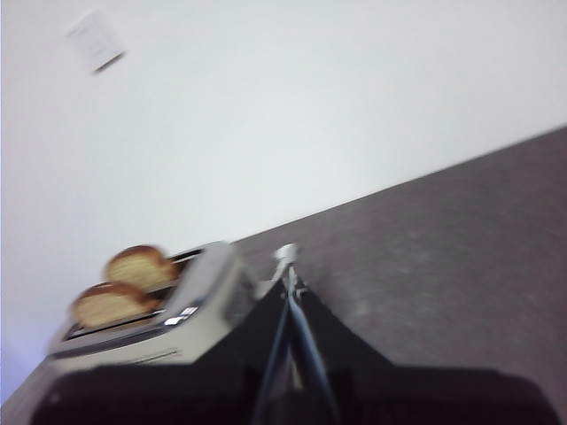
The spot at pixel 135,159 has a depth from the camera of 94.0 cm.
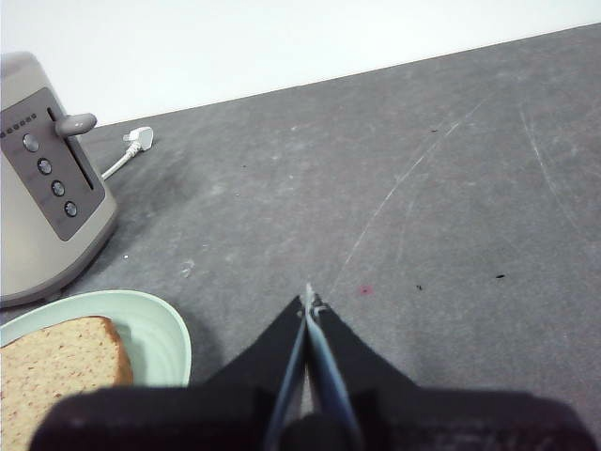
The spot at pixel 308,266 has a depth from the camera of 33.6 cm.
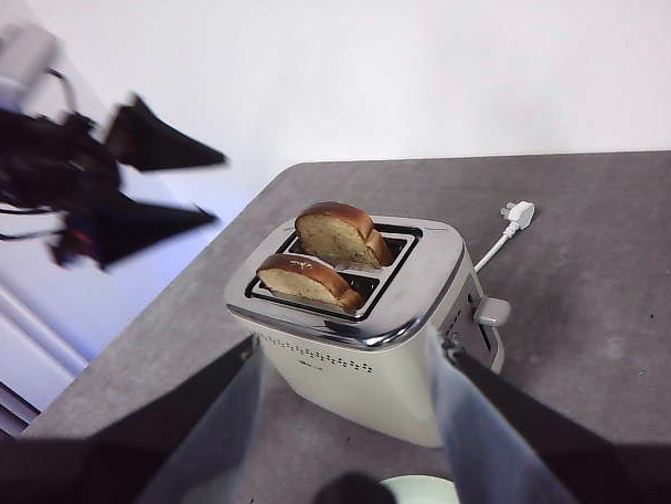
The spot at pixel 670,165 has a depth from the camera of 65.3 cm.
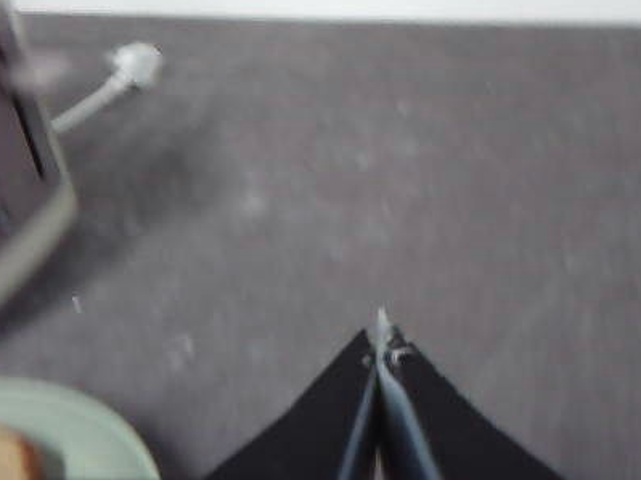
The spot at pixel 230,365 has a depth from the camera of 36.2 cm.
